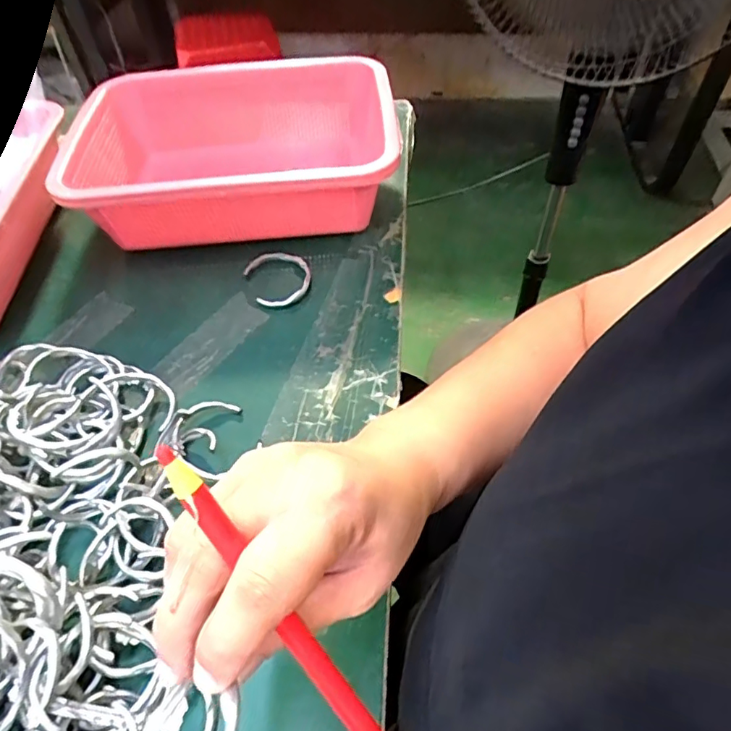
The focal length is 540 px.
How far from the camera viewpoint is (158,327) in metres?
0.458

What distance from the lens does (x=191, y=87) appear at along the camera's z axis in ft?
1.862

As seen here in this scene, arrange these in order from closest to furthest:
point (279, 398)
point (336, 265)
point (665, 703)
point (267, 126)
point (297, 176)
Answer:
point (665, 703)
point (279, 398)
point (297, 176)
point (336, 265)
point (267, 126)

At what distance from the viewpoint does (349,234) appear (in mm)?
515

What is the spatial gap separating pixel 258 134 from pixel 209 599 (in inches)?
22.13

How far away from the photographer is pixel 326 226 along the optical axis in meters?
0.496

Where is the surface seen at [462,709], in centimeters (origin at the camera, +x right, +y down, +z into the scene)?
(3.3, 11.7, 18.2)

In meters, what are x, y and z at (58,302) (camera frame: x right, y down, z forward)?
(-0.275, -0.057, 0.480)

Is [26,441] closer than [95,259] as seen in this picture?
Yes

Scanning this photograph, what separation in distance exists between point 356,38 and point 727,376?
182.0cm

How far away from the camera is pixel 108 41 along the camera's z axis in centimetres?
161.0

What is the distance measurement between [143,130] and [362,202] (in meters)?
0.282

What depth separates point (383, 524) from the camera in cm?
19.2

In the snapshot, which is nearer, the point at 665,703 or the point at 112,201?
the point at 665,703

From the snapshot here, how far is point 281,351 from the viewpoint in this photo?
430mm

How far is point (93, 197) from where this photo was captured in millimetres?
441

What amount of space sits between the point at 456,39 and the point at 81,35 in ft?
3.589

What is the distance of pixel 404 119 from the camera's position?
24.90 inches

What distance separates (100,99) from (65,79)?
134.0 centimetres

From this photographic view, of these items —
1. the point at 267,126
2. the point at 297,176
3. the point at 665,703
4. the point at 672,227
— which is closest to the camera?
the point at 665,703

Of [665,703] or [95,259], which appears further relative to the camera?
[95,259]

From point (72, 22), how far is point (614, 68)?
1.429 m

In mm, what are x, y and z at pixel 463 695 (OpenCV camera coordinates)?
(34, 113, 184)
